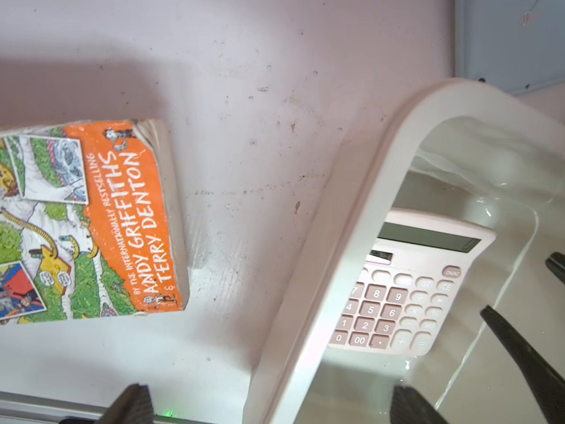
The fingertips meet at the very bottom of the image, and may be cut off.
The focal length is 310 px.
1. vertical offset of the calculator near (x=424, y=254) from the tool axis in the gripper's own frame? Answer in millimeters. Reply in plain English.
The gripper's vertical error to the calculator near (x=424, y=254), expressed in its own frame, is 45 millimeters down.
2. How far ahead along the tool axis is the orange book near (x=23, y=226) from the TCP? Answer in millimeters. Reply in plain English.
The remaining forward travel before the fingers are even with the orange book near (x=23, y=226) is 109 millimeters.
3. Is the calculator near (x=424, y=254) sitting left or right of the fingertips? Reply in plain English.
The side of the gripper that the calculator near (x=424, y=254) is on is the right.
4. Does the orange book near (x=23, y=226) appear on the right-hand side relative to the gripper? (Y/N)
N.
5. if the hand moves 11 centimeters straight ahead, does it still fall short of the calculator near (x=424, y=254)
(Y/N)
Y.
